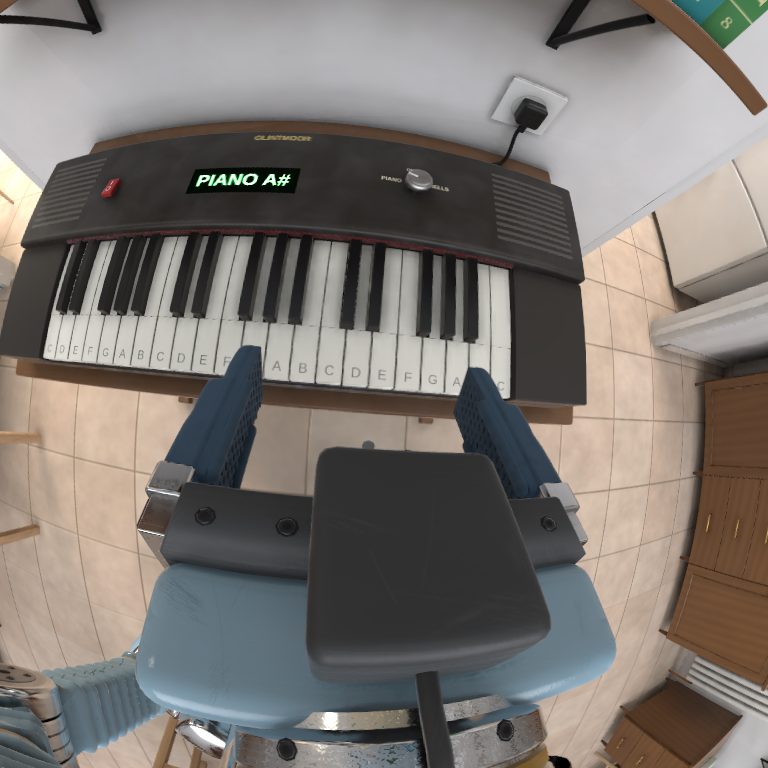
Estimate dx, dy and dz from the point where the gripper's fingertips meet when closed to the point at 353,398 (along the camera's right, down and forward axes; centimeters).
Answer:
(-2.3, 1.7, 20.4)

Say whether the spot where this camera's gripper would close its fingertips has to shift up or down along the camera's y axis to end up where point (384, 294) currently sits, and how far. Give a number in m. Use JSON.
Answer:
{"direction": "up", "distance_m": 0.083}

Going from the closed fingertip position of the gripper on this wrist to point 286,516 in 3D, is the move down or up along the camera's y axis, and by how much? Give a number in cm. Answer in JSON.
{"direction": "down", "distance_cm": 2.9}

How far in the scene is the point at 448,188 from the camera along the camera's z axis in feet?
1.045

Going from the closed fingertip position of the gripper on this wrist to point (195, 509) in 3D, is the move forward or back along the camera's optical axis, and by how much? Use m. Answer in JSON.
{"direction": "back", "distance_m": 0.097}

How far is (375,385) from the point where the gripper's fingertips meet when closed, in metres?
0.144

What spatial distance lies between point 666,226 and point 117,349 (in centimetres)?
230.0

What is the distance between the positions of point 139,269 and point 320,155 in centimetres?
22.4

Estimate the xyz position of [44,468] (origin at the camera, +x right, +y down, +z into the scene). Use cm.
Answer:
(-131.4, 32.7, 82.5)

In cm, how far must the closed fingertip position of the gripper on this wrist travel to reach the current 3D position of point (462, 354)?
18.3

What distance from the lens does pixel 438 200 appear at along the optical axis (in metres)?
0.314

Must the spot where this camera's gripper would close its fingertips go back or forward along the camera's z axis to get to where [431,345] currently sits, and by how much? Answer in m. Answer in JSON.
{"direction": "forward", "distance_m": 0.156}

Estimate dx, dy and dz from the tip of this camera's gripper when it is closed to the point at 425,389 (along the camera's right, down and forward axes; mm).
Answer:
(47, 6, 151)

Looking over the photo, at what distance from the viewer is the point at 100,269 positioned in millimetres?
268

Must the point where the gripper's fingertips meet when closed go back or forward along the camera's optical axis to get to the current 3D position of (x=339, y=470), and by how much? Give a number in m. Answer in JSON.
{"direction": "back", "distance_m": 0.107}

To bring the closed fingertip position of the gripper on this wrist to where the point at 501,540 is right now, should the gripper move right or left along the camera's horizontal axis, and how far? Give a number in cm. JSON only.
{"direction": "right", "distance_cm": 2.6}

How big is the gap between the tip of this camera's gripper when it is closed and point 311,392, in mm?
209

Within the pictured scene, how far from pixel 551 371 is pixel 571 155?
383mm

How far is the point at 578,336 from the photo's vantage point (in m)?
0.337

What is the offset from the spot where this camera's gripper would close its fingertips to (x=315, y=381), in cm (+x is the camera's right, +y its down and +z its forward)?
(-5.5, -0.1, 16.0)
